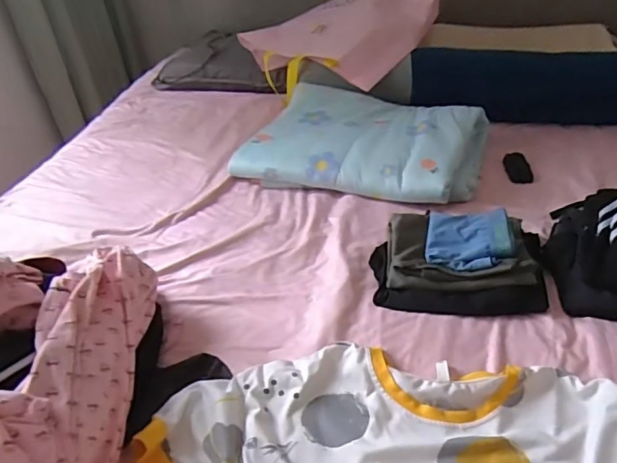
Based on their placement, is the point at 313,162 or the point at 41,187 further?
the point at 41,187

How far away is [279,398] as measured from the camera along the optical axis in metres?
0.681

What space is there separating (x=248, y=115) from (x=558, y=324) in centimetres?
104.5

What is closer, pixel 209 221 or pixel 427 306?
pixel 427 306

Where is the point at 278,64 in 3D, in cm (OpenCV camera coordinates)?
(-7.7, -46.0, 146.0)

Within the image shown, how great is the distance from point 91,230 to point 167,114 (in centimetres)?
55.5

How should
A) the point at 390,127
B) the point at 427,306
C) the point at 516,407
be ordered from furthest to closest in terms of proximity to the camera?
the point at 390,127, the point at 427,306, the point at 516,407

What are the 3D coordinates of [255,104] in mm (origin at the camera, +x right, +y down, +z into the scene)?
(-148, -371, 1555)

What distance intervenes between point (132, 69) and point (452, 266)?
182.1cm

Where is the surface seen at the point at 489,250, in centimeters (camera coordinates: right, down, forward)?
(29.4, 3.1, 80.6)

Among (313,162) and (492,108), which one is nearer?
(313,162)

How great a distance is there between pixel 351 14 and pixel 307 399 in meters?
1.125

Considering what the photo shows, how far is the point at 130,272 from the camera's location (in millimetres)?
784

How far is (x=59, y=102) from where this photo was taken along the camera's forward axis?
1.922 meters

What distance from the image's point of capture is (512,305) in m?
0.786

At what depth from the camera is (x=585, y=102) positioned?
4.180ft

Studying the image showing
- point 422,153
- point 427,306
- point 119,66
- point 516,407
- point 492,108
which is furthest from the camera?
point 119,66

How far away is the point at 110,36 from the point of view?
207.3 cm

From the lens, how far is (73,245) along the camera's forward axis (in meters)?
1.016

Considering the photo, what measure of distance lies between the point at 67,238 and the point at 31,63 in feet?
3.477

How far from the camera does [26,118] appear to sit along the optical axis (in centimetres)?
184.9

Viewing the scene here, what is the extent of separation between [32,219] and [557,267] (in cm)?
103.0

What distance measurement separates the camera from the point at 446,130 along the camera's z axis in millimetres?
1082
